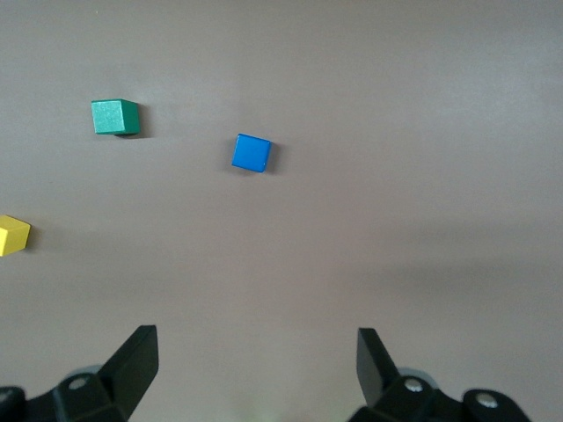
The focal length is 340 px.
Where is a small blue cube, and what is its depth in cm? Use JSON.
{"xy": [251, 154], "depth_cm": 51.0}
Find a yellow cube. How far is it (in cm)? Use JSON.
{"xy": [14, 230], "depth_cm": 56.5}
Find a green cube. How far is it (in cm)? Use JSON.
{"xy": [116, 116], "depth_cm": 51.5}
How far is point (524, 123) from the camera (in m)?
0.533
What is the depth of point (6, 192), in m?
0.595
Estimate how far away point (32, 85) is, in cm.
56.2
